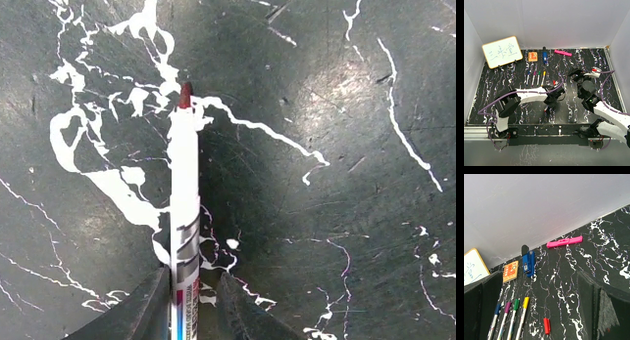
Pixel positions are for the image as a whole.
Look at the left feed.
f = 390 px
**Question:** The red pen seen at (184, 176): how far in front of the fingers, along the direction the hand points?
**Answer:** 0.4 inches.

